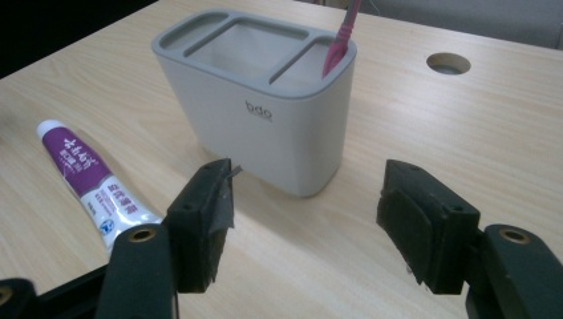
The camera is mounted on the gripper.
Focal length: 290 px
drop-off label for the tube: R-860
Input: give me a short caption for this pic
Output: gripper facing a toothbrush holder on a desk
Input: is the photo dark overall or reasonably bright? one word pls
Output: bright
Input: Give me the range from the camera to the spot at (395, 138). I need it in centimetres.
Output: 28.6 cm.
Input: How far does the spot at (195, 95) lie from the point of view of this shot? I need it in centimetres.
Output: 22.0 cm.
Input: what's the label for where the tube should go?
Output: R-860
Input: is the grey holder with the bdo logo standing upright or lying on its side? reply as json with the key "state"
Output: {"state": "upright"}
